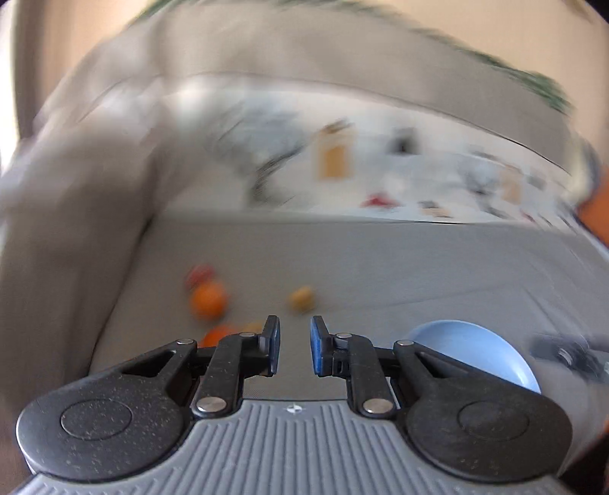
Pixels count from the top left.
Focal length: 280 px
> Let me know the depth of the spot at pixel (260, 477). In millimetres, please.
40 mm
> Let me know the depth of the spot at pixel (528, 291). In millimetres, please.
401 mm
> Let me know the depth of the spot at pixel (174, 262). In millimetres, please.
346 mm
